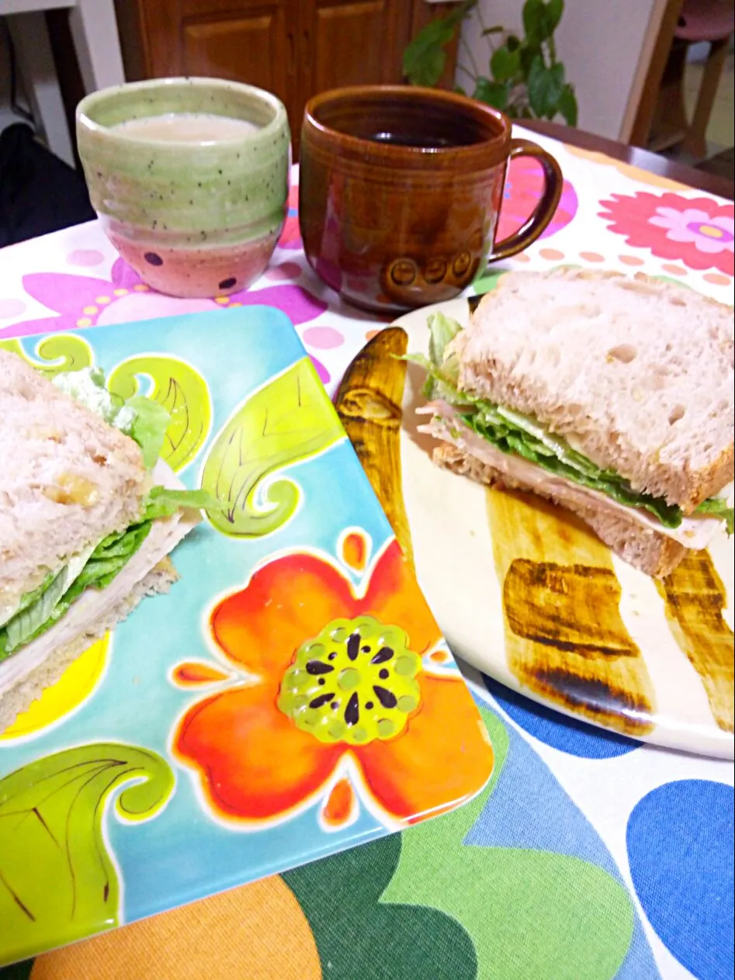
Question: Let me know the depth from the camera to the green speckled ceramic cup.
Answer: Its depth is about 40.6 centimeters.

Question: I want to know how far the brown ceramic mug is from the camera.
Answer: 40.7 centimeters, roughly.

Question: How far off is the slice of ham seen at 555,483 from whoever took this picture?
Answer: Depth: 38.3 centimeters.

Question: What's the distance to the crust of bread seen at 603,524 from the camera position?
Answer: The crust of bread seen at 603,524 sits about 37.3 centimeters away.

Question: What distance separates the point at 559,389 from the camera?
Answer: Estimated at 37.8 centimeters.

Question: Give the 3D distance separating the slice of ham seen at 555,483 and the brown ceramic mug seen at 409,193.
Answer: Approximately 12.8 centimeters.

